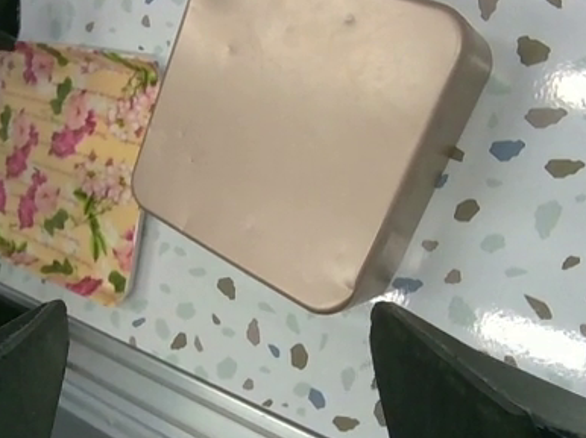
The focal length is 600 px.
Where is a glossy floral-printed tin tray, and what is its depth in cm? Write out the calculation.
Position in the image: (47, 120)
Opposite edges: (29, 268), (58, 46)
Span in pixels = sqrt((58 - 29)^2 + (268 - 46)^2) = 224 px
Real span ≈ 21.4 cm
Distance from the camera = focal length * real span / span in pixels = 600 * 21.4 / 224 = 57.3 cm
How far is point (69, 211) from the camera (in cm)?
55.8
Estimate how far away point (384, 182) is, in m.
0.325
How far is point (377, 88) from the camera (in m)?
0.324
